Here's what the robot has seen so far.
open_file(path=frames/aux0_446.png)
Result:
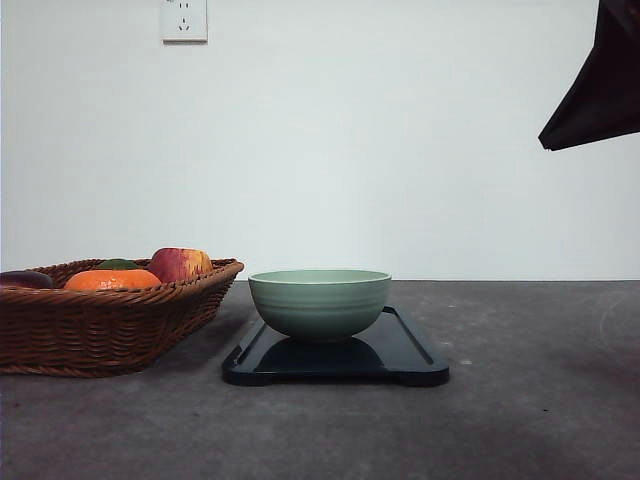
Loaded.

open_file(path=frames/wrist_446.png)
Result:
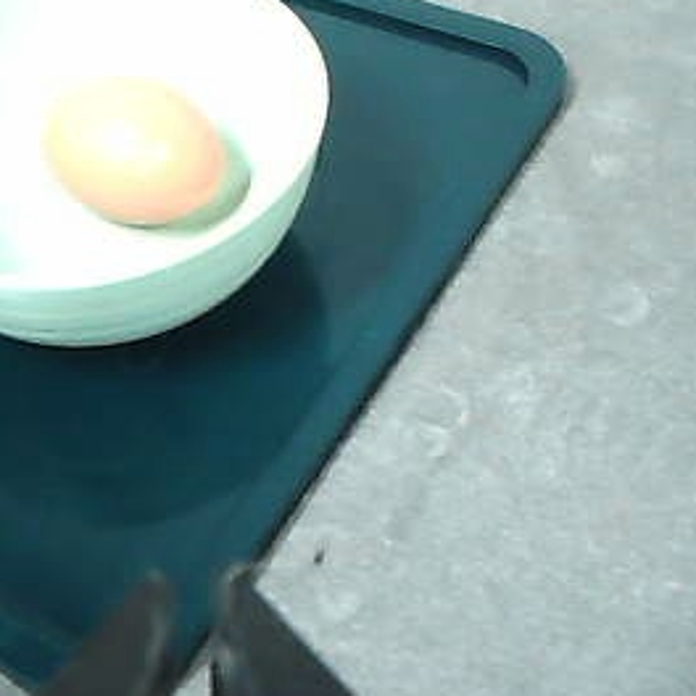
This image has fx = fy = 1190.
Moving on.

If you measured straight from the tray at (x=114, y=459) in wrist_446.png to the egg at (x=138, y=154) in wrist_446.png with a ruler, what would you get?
about 8.9 centimetres
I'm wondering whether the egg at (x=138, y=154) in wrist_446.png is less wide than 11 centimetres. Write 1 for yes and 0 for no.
1
